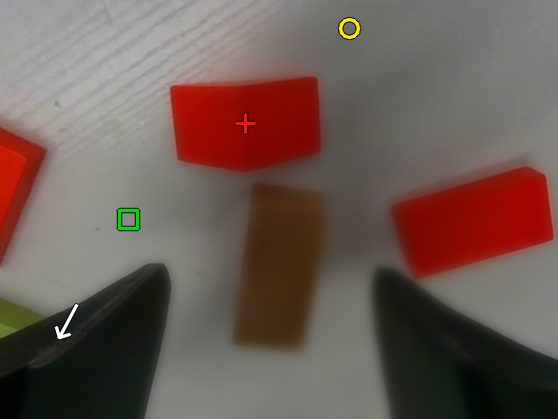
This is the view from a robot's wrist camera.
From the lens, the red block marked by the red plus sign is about 148 millimeters away.
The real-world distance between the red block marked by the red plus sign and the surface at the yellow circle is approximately 47 millimeters.
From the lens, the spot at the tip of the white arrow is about 91 millimeters away.
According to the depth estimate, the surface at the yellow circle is 161 millimeters from the camera.
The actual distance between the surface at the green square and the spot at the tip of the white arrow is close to 91 millimeters.
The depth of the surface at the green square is 179 millimeters.
